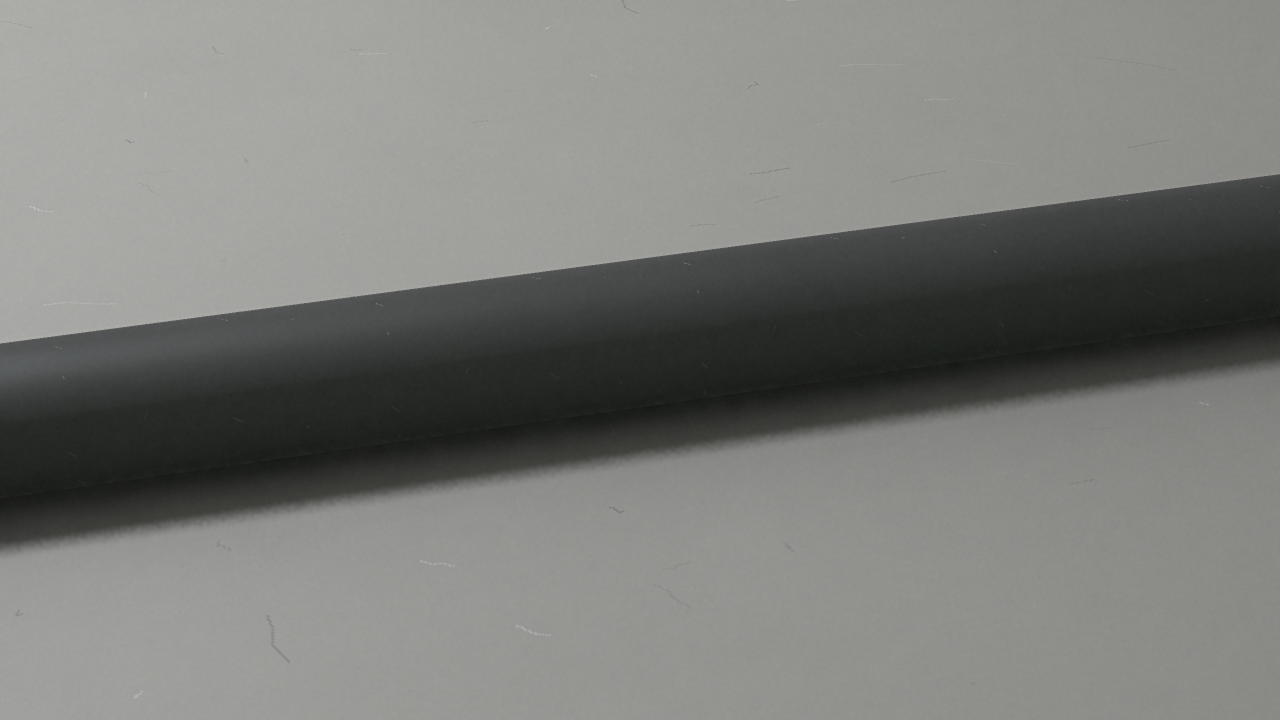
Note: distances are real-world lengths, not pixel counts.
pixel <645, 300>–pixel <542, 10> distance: 0.20 metres
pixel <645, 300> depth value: 0.42 metres
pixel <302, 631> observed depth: 0.38 metres
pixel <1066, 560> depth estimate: 0.39 metres
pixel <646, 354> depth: 0.42 metres
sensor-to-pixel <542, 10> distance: 0.60 metres
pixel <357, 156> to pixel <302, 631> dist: 0.17 metres
